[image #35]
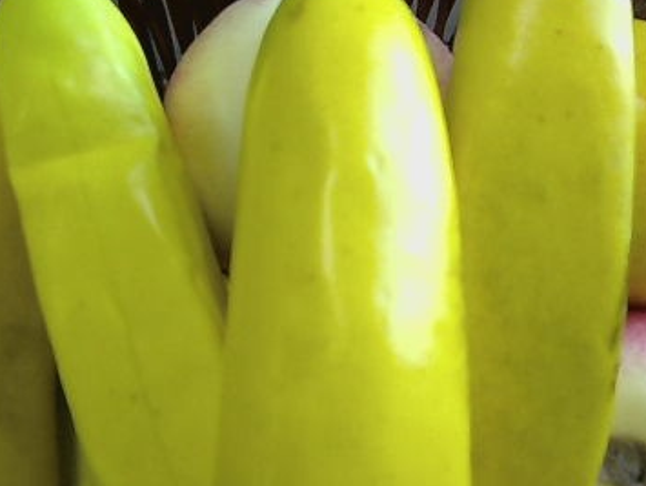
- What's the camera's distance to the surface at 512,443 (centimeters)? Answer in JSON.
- {"estimate_cm": 15.9}
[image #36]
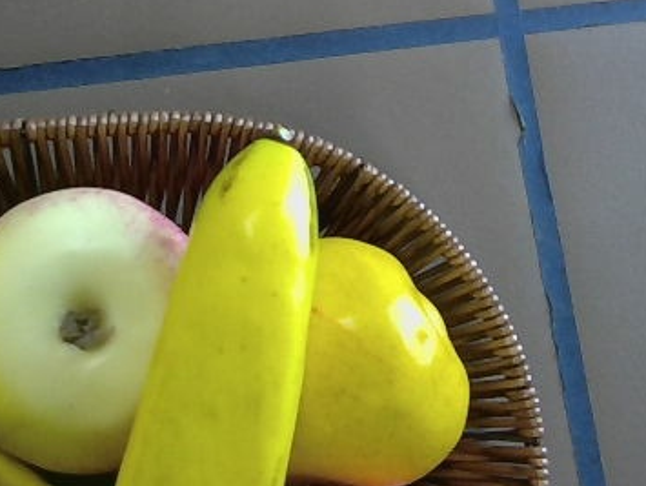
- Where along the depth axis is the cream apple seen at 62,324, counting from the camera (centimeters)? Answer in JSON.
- {"estimate_cm": 22.3}
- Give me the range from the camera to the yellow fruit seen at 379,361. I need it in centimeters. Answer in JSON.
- {"estimate_cm": 23.1}
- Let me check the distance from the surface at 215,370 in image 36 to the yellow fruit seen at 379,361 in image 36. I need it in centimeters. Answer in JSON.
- {"estimate_cm": 5.2}
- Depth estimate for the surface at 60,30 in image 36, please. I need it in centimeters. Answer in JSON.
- {"estimate_cm": 30.0}
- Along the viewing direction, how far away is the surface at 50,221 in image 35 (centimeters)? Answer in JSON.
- {"estimate_cm": 16.3}
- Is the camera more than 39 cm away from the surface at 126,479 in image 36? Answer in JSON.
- {"estimate": false}
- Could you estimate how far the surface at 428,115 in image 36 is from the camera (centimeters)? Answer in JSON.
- {"estimate_cm": 32.3}
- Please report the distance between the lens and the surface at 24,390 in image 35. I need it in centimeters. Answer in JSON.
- {"estimate_cm": 17.0}
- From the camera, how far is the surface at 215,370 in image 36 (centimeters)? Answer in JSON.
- {"estimate_cm": 19.8}
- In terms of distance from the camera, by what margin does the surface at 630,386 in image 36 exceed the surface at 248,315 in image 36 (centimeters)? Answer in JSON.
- {"estimate_cm": 13.3}
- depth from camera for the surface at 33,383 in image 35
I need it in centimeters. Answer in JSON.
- {"estimate_cm": 17.2}
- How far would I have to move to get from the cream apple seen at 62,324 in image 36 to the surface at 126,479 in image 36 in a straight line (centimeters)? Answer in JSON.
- {"estimate_cm": 4.8}
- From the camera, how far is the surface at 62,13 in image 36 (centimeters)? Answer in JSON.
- {"estimate_cm": 30.0}
